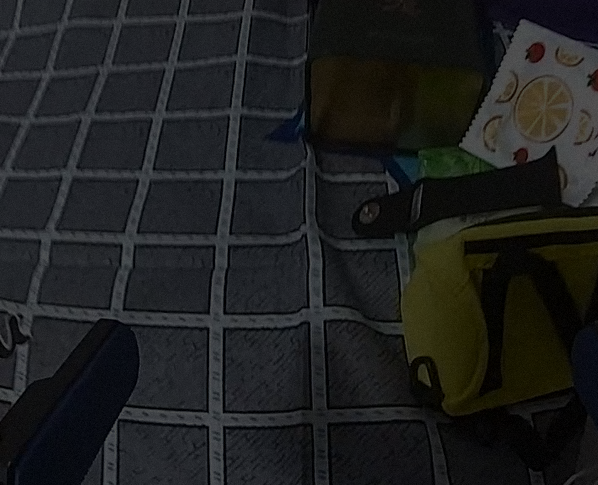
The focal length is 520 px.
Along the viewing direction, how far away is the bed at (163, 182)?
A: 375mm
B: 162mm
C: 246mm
C: 246mm

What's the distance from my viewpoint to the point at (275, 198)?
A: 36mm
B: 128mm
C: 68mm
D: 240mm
D: 240mm

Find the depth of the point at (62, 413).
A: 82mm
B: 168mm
A: 82mm

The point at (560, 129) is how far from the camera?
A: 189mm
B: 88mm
A: 189mm

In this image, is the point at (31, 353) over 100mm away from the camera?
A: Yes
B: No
A: Yes

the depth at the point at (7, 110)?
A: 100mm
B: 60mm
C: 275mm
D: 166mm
C: 275mm

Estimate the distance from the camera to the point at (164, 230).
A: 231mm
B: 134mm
A: 231mm

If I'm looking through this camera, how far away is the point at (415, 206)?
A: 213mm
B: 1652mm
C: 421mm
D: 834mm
A: 213mm

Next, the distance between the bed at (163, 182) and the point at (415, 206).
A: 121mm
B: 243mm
A: 121mm

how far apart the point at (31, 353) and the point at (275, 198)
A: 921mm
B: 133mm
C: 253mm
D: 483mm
B: 133mm

